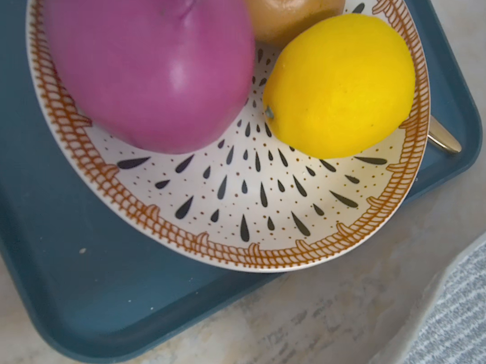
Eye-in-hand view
Would you say the lemon at pixel (x=340, y=89) is wider than 20 centimeters? Write 1 for yes and 0 for no.
0

depth of the lemon at pixel (x=340, y=89)
I need it in cm.
14.2

